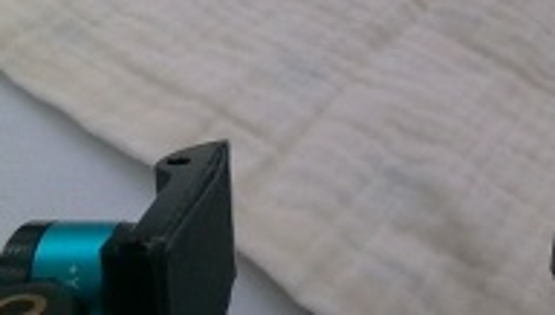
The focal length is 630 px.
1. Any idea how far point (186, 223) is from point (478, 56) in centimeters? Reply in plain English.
In the real scene, point (186, 223) and point (478, 56) are separated by 14.1 cm, point to point.
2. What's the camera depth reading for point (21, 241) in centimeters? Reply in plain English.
Measured from the camera, point (21, 241) is 8.2 cm away.
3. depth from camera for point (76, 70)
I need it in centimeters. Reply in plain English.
Seen from the camera, point (76, 70) lies at a depth of 19.4 cm.
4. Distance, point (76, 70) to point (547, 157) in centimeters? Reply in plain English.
The estimated distance from point (547, 157) to point (76, 70) is 13.9 cm.
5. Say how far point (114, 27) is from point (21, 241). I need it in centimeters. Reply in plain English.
The estimated distance from point (21, 241) to point (114, 27) is 13.6 cm.
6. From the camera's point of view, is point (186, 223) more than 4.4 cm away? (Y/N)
Y.
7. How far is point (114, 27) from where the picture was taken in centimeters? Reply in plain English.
Point (114, 27) is at a depth of 20.6 cm.
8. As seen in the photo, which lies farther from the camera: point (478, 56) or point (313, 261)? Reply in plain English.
Ranking point (478, 56) and point (313, 261) by depth, the farther comes out as point (478, 56).
